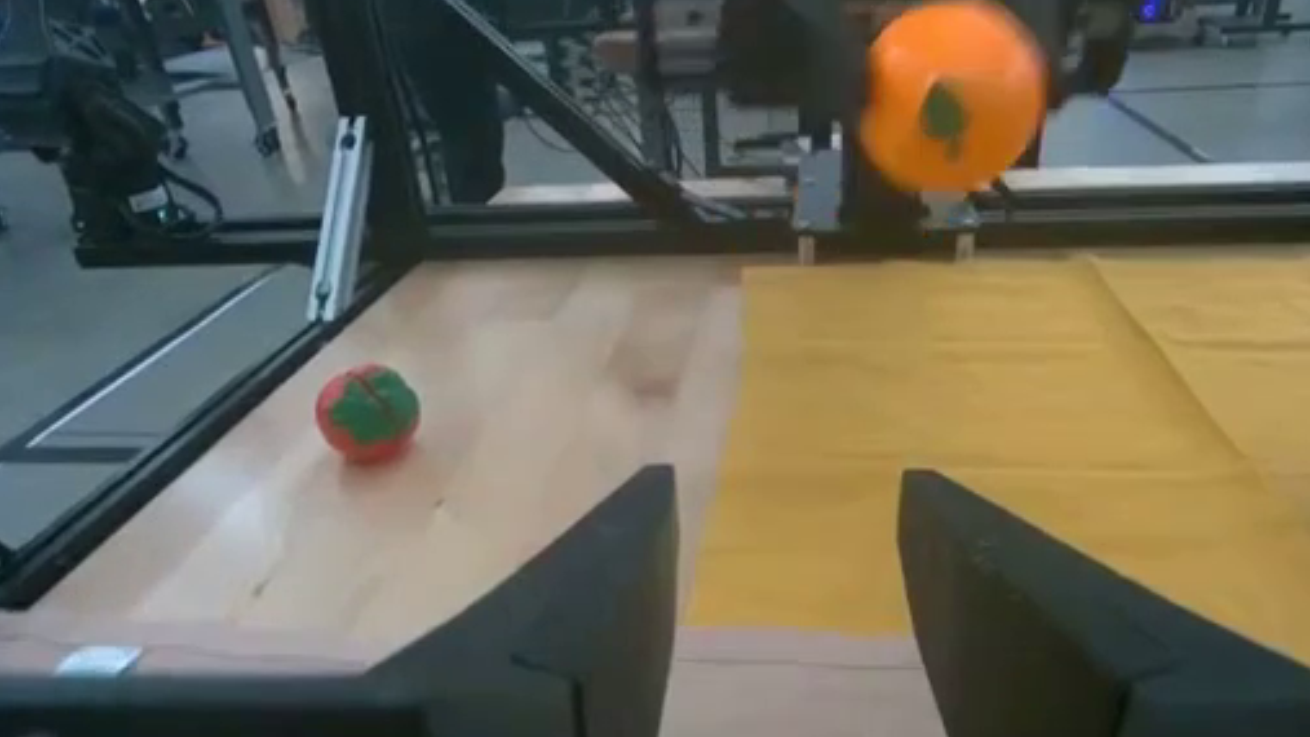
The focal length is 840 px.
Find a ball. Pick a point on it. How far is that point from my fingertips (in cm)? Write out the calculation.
Where the fingertips would meet: pixel (793, 525), depth ~ 10.9 cm
Ball: pixel (368, 399), depth ~ 37.6 cm
Forward = object depth - fingertip depth = 37.6 - 10.9 = 26.7 cm
Right of the fingertips ~ -16.5 cm
Down from the fingertips ~ -1.1 cm
Total distance = sqrt(forward**2 + right**2 + down**2) = sqrt(26.7**2 + (-16.5)**2 + (-1.1)**2) = 31.4 cm
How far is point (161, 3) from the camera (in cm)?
376.9
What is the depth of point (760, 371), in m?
0.443
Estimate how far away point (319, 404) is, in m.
0.375
